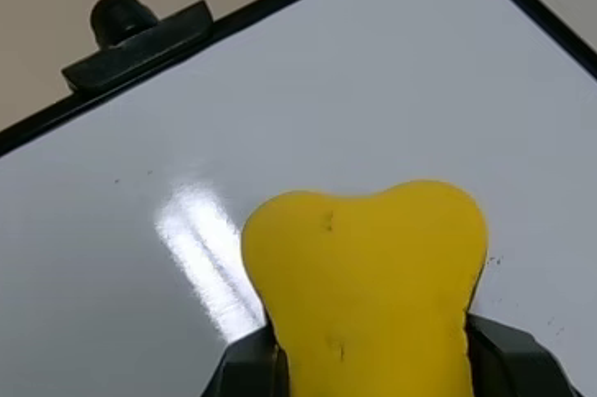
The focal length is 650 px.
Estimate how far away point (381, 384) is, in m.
0.086
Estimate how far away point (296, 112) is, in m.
0.123
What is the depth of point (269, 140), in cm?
12.1
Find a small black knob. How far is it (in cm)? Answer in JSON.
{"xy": [118, 15], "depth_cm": 12.7}
